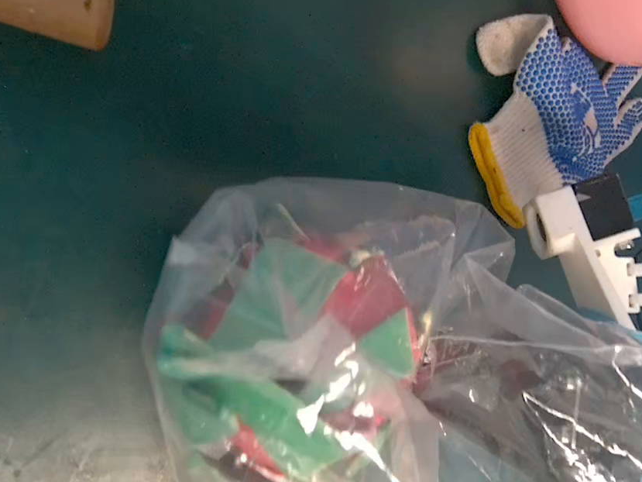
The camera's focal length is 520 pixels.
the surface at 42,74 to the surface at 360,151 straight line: 6 inches
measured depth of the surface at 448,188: 12 inches
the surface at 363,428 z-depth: 7 inches
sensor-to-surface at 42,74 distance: 8 inches
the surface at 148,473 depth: 10 inches
